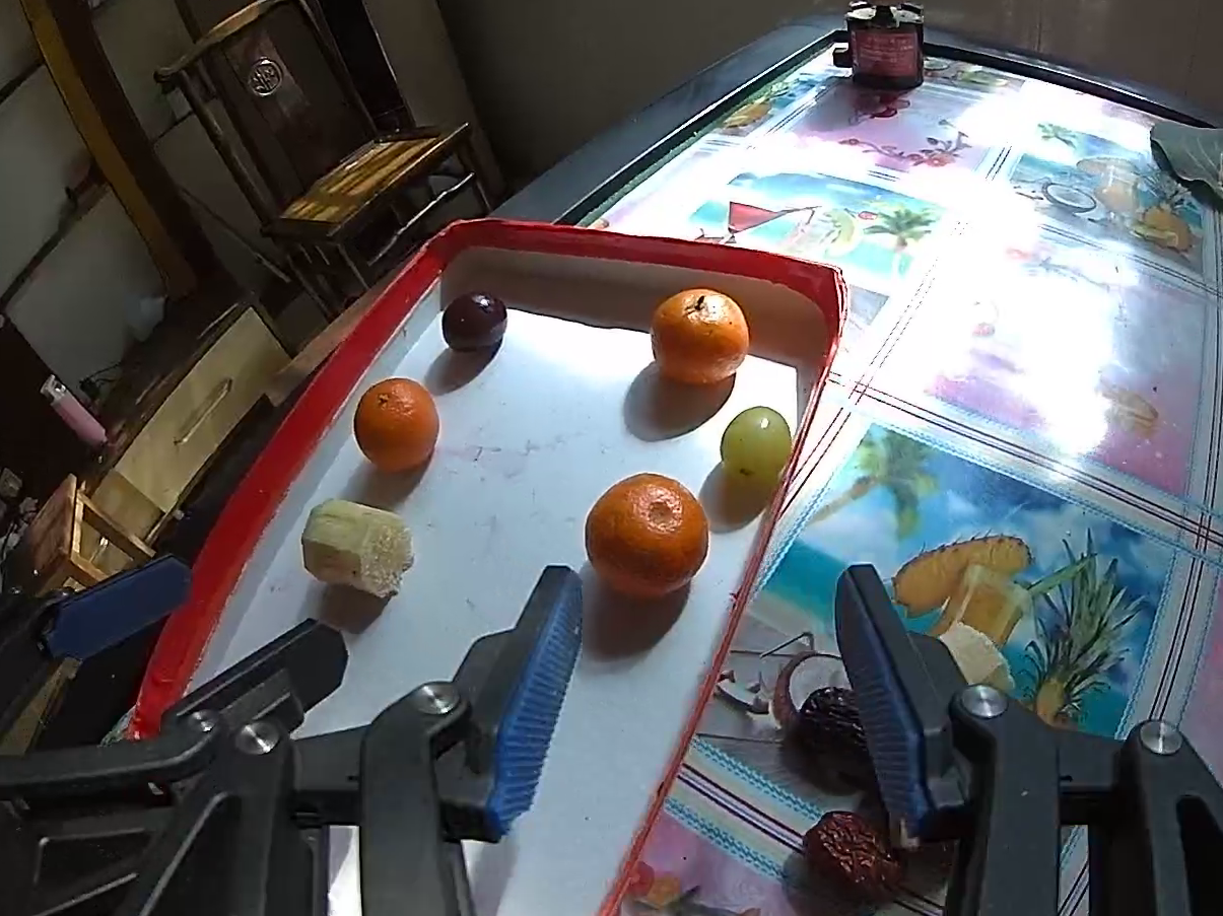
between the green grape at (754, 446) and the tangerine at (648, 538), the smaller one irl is the green grape.
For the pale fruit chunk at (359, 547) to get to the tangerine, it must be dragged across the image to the right.
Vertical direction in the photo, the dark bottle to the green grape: down.
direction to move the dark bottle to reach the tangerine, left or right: left
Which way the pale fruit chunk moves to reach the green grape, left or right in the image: right.
